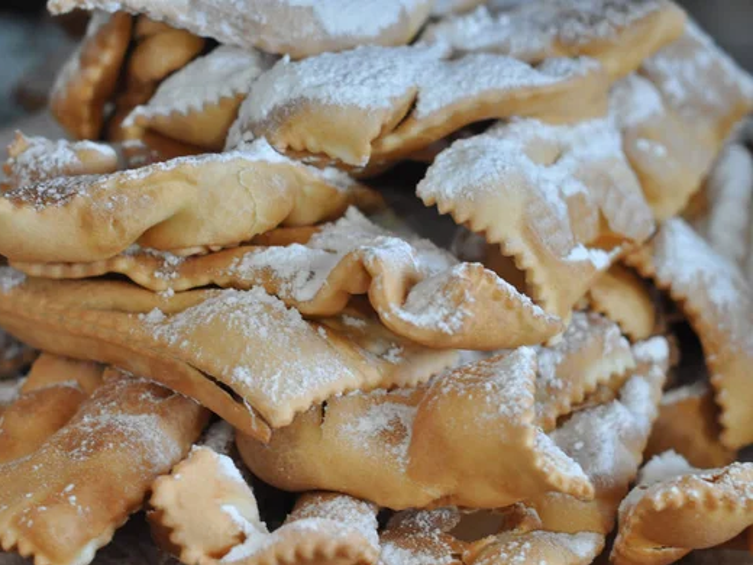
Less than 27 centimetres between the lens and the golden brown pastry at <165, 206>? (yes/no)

No

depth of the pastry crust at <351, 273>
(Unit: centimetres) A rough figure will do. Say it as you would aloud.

Thirty-three centimetres

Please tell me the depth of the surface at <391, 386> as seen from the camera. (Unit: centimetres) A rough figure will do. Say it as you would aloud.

Thirty-five centimetres

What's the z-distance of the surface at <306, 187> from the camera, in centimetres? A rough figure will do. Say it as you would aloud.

Thirty-seven centimetres

